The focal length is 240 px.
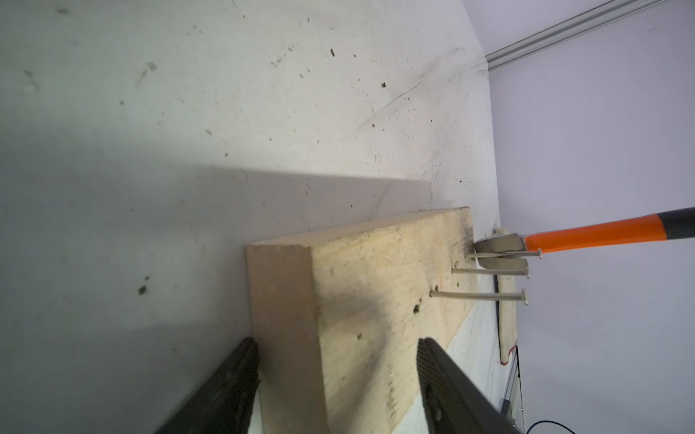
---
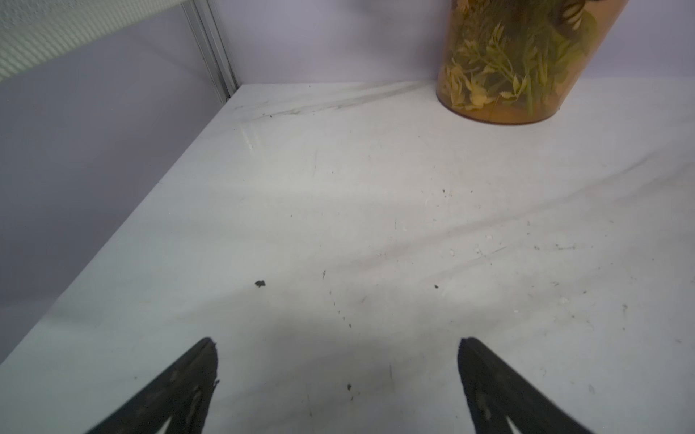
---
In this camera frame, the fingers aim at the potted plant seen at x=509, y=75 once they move up.
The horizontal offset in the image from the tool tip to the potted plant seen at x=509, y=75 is 17 cm right.
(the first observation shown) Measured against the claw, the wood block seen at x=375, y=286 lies right.
